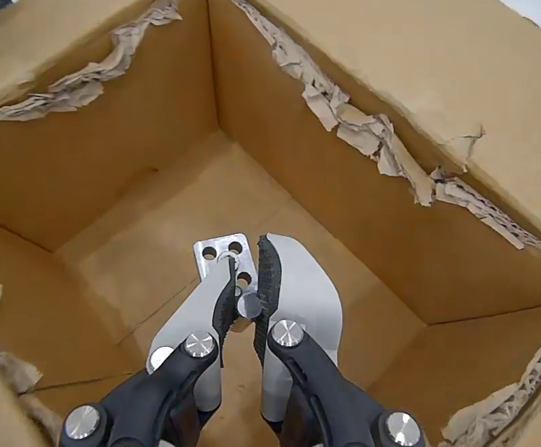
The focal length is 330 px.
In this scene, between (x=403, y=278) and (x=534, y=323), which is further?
(x=403, y=278)

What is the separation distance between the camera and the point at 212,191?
0.330m

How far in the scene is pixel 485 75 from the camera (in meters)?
0.195

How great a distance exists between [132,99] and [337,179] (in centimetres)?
16.4

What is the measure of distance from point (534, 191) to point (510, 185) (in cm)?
1.3

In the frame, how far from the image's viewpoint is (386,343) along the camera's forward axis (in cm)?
28.4

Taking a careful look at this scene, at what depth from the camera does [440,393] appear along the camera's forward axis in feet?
0.598

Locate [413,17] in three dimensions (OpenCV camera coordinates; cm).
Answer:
(8.7, -12.7, 21.0)

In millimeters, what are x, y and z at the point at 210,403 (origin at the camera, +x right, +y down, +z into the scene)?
(-17, 49, 84)

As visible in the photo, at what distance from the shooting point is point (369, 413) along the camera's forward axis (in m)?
0.071

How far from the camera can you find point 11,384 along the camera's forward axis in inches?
5.05

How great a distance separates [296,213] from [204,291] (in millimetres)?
230

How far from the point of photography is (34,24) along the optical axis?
0.694 feet

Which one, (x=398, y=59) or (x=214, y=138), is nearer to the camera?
(x=398, y=59)

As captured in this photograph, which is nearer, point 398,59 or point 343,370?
point 398,59

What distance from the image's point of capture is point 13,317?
162 millimetres

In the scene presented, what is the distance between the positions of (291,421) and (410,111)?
16.7 centimetres
